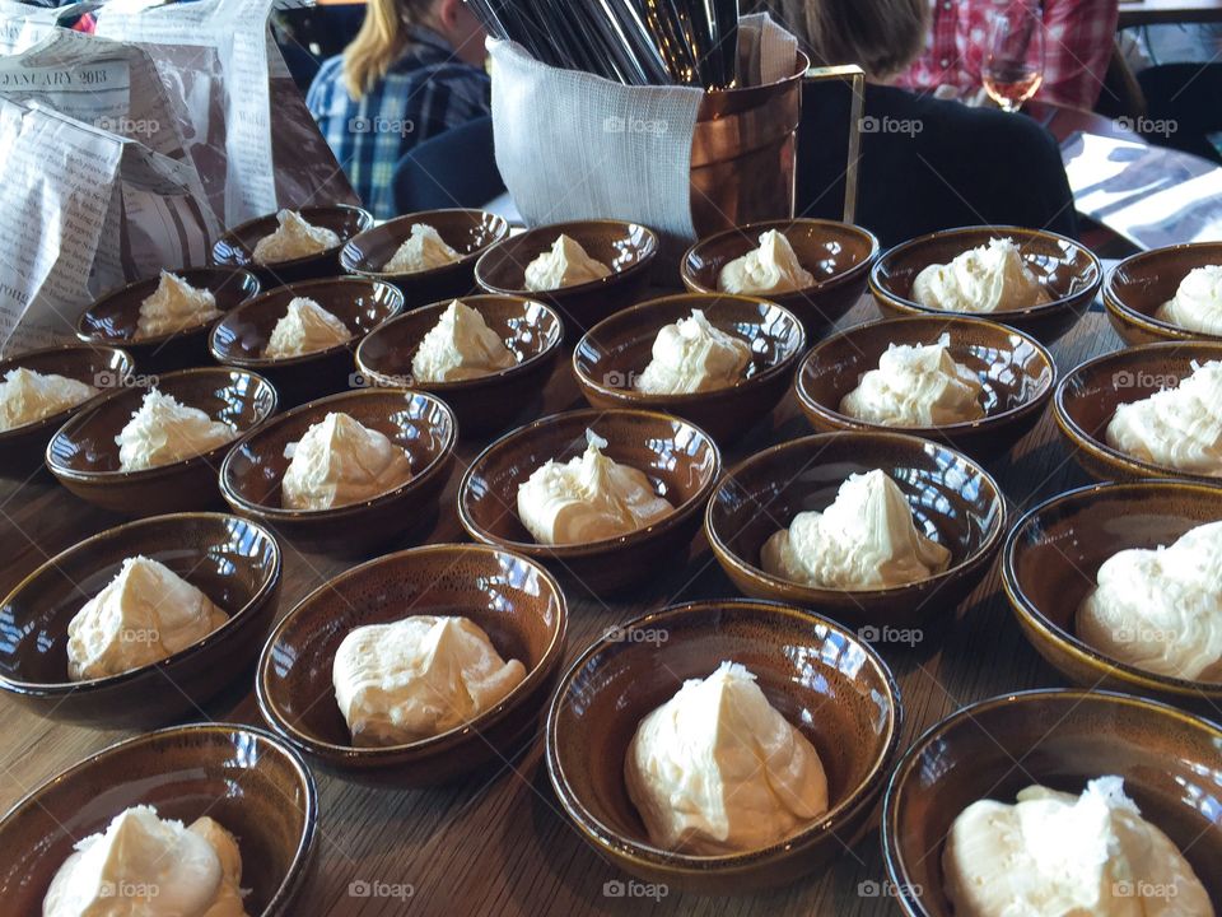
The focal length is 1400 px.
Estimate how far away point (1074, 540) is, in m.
0.483
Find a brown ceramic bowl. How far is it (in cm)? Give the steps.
Location: (789, 683)
Endpoints: (547, 749), (901, 711)
Apparent span = sqrt((901 - 547)**2 + (749 - 711)**2) = 356 px
True span ~ 11.4 cm
Depth = focal length * true span / apparent span = 1400 * 11.4 / 356 = 44.8 cm
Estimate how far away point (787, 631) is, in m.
0.461
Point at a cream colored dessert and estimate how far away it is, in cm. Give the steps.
Location: (723, 769)
Endpoints: (629, 749), (825, 792)
Apparent span = sqrt((825 - 629)**2 + (792 - 749)**2) = 201 px
True span ~ 6.1 cm
Depth = focal length * true span / apparent span = 1400 * 6.1 / 201 = 42.5 cm
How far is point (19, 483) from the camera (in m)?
0.661
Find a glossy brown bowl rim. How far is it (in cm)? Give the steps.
Location: (736, 859)
Endpoints: (553, 785), (901, 706)
Apparent span = sqrt((901 - 553)**2 + (785 - 706)**2) = 357 px
True span ~ 10.1 cm
Depth = focal length * true span / apparent span = 1400 * 10.1 / 357 = 39.6 cm
